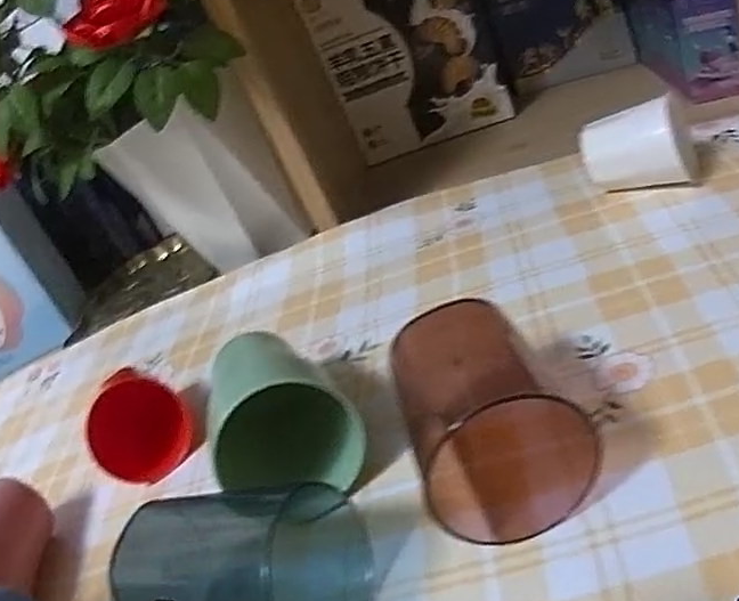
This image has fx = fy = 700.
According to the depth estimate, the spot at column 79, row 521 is 41 cm from the camera.
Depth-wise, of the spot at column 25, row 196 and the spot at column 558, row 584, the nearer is the spot at column 558, row 584.
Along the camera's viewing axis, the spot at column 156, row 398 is 42 cm out.
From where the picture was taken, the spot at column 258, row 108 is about 54 cm away.
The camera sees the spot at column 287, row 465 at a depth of 35 cm.
